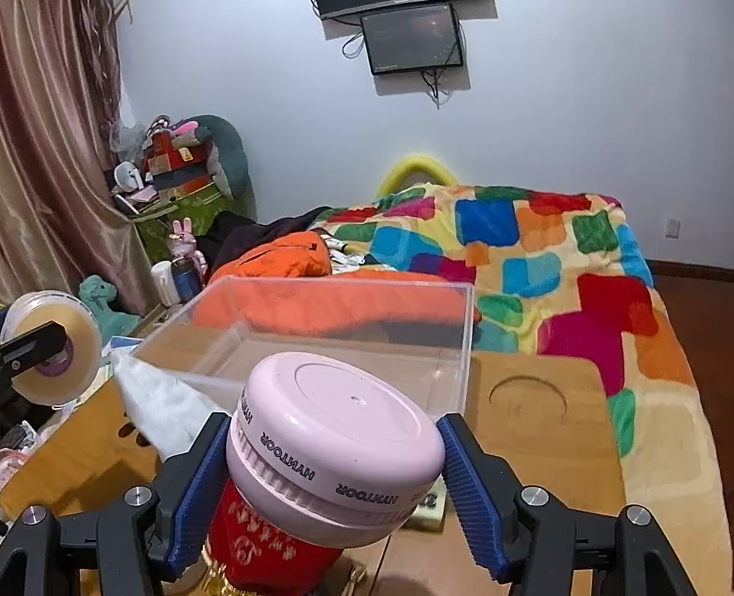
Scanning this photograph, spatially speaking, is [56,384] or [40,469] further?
[40,469]

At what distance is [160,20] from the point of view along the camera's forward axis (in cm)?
148.2

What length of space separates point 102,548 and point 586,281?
0.713 metres

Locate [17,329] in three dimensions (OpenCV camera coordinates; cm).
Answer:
(-19.3, 1.3, 14.4)

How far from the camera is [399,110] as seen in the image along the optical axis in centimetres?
156.5

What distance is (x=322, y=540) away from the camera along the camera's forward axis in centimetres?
8.2

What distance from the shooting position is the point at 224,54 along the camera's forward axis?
1.566 meters

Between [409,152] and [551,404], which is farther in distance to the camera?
[409,152]

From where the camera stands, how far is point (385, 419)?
0.100 meters

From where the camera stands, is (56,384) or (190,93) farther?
(190,93)

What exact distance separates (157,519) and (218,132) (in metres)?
2.000

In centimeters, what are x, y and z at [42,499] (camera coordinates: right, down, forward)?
(-28.6, 17.5, 20.7)

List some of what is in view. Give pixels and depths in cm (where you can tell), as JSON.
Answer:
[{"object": "pink jar", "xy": [337, 450], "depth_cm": 7.7}, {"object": "clear bin", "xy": [340, 312]}]

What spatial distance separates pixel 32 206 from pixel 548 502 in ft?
6.873

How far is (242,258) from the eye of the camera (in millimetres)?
628

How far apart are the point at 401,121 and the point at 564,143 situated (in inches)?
29.06

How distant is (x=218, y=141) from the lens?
171.2 centimetres

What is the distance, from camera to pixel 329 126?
1.686 metres
